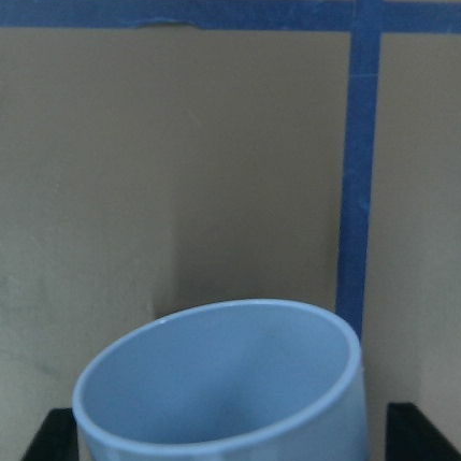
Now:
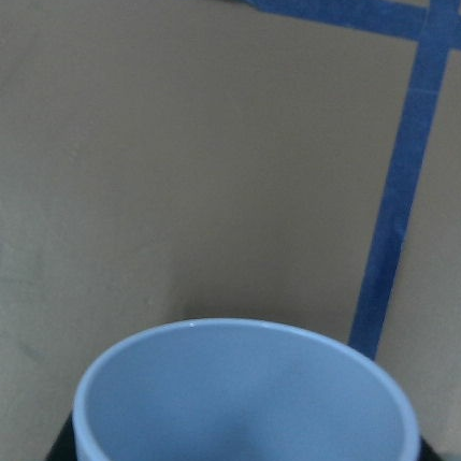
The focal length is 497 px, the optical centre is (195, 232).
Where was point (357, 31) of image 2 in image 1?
[293, 32]
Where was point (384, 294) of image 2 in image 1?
[360, 266]
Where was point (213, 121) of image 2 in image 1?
[177, 135]
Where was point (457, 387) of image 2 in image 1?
[443, 340]
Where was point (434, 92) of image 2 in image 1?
[374, 75]
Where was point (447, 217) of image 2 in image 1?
[406, 186]
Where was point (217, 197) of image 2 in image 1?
[193, 202]
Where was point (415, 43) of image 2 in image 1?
[348, 33]
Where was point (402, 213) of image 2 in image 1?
[364, 189]
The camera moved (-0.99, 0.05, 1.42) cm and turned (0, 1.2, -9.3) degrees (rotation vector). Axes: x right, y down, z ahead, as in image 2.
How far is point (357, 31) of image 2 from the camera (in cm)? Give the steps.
Match in image 1: (293, 32)
Lens distortion: small
Without the rotation = (293, 32) rotated by (0, -1.2, 9.3) degrees = (313, 50)
Disparity in x = 313 − 357 = -44 px
Pixels from centre = 313 − 195 = 118 px
Depth = (focal length × move right − pixels from centre × move ahead) / disparity = (497 × (-0.99) − 118 × 1.42) / (-44) = (-492.03 − 167.56) / (-44) = -659.59 / (-44) = 15.0 cm
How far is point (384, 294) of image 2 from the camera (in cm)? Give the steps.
Match in image 1: (360, 266)
Lens distortion: small
Without the rotation = (360, 266) rotated by (0, -1.2, 9.3) degrees = (341, 291)
Disparity in x = 341 − 384 = -43 px
Pixels from centre = 341 − 195 = 146 px
Depth = (focal length × move right − pixels from centre × move ahead) / disparity = (497 × (-0.99) − 146 × 1.42) / (-43) = (-492.03 − 207.32) / (-43) = -699.35 / (-43) = 16.3 cm
